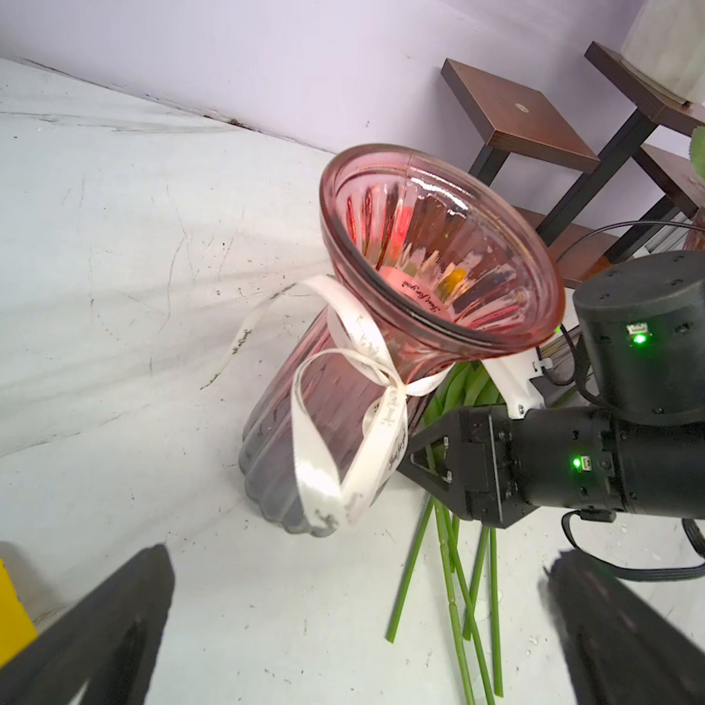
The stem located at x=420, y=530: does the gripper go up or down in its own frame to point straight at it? It's down.
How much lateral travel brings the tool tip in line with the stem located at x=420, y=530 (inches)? It's 1.6 in to the right.
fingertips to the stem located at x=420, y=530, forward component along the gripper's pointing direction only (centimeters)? The stem located at x=420, y=530 is 15.1 cm ahead.
